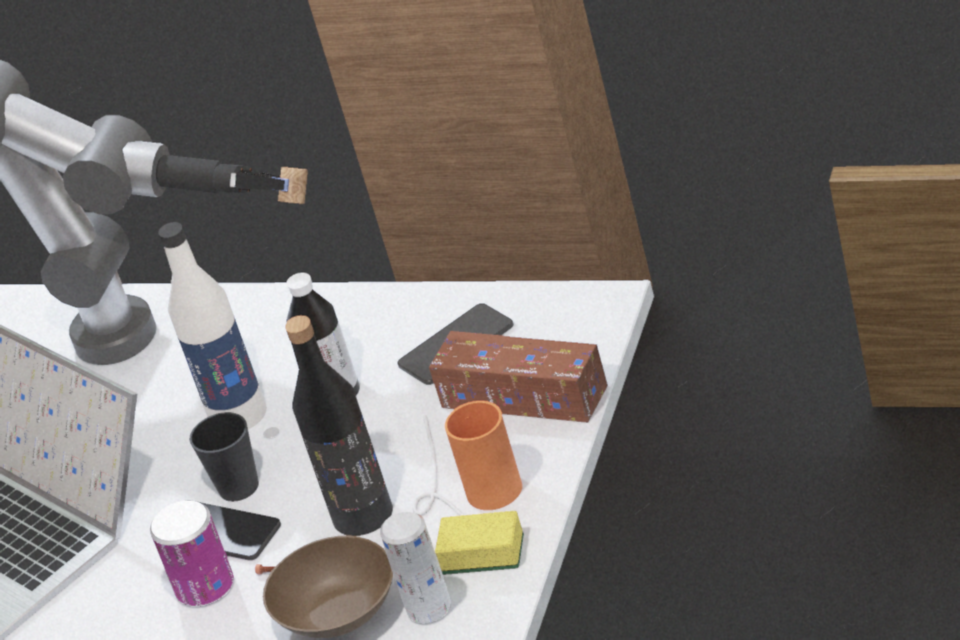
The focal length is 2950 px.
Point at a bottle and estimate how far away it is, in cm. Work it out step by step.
Position in the image: (336, 438)
Endpoints: (301, 435), (362, 414)
Size in the image = √((362 − 301)² + (435 − 414)²) = 65 px
Real size ≈ 7.6 cm
Distance = focal length × real size ÷ size in the image = 2950 × 7.6 ÷ 65 = 344.9 cm
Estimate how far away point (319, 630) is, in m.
3.35
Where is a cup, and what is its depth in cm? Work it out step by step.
Position in the image: (226, 454)
Endpoints: (214, 414), (233, 501)
Size in the image = √((233 − 214)² + (501 − 414)²) = 89 px
Real size ≈ 10.9 cm
Distance = focal length × real size ÷ size in the image = 2950 × 10.9 ÷ 89 = 361.3 cm
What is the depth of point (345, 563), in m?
3.47
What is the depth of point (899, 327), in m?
4.73
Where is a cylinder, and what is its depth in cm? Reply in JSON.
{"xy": [294, 185], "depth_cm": 365.9}
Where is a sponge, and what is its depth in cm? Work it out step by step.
Position in the image: (479, 542)
Endpoints: (435, 546), (522, 538)
Size in the image = √((522 − 435)² + (546 − 538)²) = 87 px
Real size ≈ 10.1 cm
Distance = focal length × real size ÷ size in the image = 2950 × 10.1 ÷ 87 = 342.5 cm
